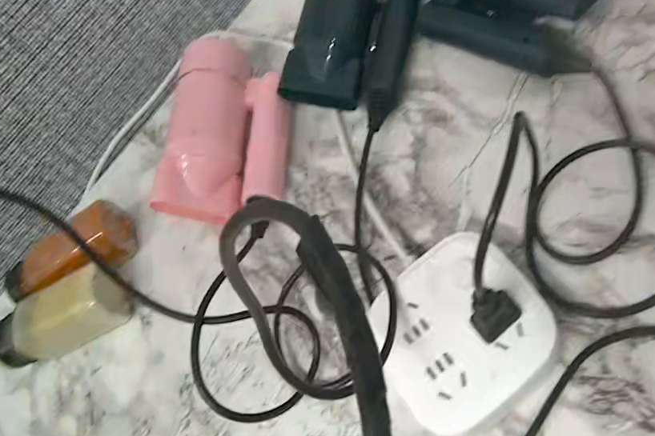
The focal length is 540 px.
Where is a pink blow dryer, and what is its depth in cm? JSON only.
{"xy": [220, 168], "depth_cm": 45.5}
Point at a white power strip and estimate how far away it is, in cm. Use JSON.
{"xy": [460, 378], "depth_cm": 31.4}
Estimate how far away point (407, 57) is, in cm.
48.2
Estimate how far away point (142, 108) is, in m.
0.654
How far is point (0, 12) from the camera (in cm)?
51.7
